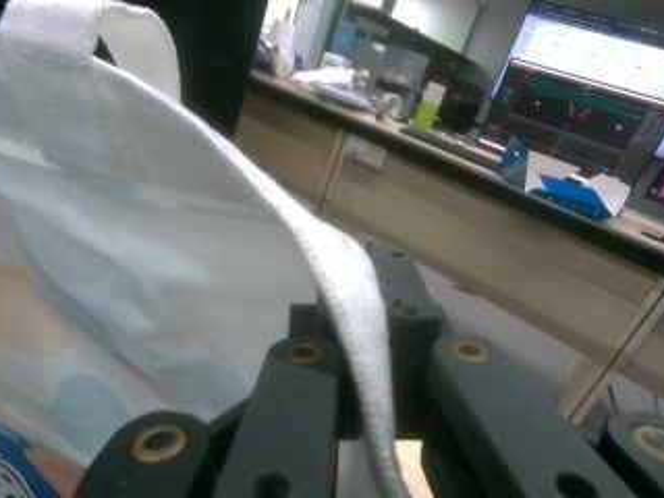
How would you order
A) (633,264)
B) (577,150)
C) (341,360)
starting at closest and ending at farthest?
(341,360)
(633,264)
(577,150)

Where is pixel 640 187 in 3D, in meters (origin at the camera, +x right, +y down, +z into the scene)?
(1.152, -0.229, 1.715)

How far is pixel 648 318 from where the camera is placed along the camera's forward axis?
1.42 m

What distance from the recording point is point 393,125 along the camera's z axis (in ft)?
6.04

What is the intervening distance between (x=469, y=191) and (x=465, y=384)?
165.2 cm

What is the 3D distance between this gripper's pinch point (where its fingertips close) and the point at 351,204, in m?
1.83

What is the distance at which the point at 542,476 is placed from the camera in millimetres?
48

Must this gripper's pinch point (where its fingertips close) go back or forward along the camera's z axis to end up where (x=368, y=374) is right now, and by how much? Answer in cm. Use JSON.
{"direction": "back", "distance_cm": 4.0}

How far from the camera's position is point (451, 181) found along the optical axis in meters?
1.66

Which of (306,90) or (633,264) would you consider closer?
(633,264)

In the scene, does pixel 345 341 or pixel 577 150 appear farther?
pixel 577 150

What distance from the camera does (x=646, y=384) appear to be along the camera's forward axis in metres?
1.47

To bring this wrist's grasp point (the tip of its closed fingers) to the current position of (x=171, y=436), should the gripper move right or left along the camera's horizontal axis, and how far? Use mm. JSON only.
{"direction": "left", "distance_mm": 25}

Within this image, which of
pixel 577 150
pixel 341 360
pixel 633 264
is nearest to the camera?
pixel 341 360

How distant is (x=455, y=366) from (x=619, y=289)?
1.64 m

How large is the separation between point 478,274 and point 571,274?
310 millimetres

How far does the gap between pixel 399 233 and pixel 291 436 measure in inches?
71.31

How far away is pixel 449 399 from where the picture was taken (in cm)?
6.3

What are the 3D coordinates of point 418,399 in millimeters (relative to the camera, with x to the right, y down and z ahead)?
(15, 26, 77)

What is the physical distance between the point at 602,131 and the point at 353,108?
96.2 cm

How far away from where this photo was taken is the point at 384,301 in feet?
0.28

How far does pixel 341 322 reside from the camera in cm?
7.5

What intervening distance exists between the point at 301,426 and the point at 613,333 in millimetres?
1720

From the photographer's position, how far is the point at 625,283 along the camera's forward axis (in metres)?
1.43

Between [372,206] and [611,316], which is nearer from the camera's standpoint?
[611,316]

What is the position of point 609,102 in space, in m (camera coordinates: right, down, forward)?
(1.029, -0.544, 1.700)

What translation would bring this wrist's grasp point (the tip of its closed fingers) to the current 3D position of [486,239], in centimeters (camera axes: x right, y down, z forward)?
(55.1, -4.0, 153.2)
